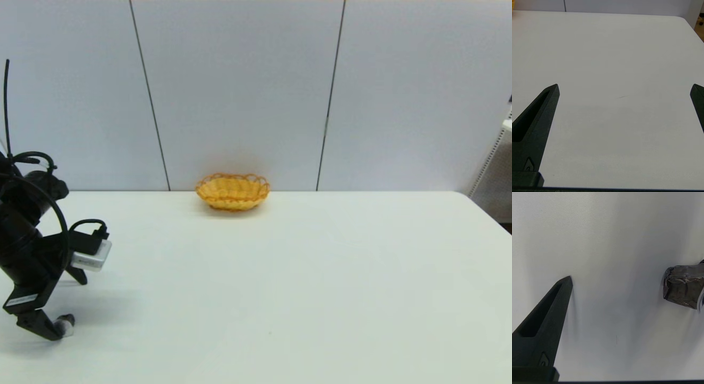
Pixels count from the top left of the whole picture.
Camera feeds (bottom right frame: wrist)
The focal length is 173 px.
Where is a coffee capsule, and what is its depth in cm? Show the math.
Pixel: (686, 284)
Edges: (678, 304), (691, 265)
Span in the image = √((691 − 678)² + (304 − 265)²) = 41 px
Actual span ≈ 2.8 cm
Distance = focal length × actual span ÷ span in the image = 173 × 2.8 ÷ 41 = 11.8 cm
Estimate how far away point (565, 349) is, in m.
0.17
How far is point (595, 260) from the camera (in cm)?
11.8
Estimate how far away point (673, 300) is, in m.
0.12
